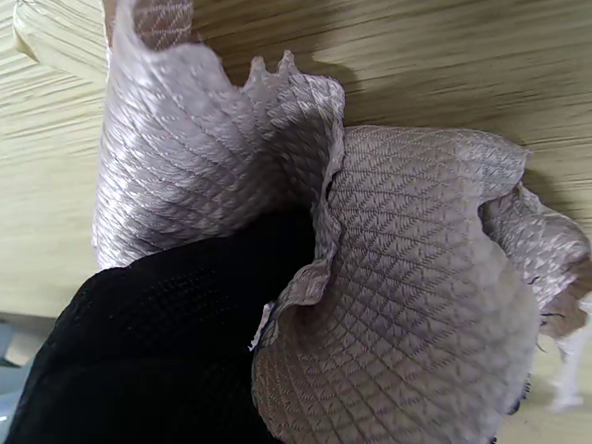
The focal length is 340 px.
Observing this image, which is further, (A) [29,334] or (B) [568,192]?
(A) [29,334]

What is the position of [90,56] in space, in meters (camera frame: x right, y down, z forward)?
(-0.047, -0.038, 0.072)

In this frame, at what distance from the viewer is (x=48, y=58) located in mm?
72

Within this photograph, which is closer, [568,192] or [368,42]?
[368,42]

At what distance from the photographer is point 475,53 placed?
0.233 ft

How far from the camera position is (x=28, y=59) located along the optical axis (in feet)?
0.24

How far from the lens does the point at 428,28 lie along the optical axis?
0.07m

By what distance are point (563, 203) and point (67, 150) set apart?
0.14 metres

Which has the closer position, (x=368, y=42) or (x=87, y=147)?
(x=368, y=42)

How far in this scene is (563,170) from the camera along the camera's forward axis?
3.63 inches

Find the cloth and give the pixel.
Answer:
(369, 259)

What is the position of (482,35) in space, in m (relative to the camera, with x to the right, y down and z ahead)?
(0.034, -0.035, 0.069)

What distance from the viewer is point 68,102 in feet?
0.27

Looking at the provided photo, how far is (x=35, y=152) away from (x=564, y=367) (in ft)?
0.83

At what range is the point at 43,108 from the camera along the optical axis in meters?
0.08

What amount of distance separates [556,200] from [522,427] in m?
0.27

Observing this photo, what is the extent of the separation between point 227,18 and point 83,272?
14.5cm

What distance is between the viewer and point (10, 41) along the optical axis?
70mm
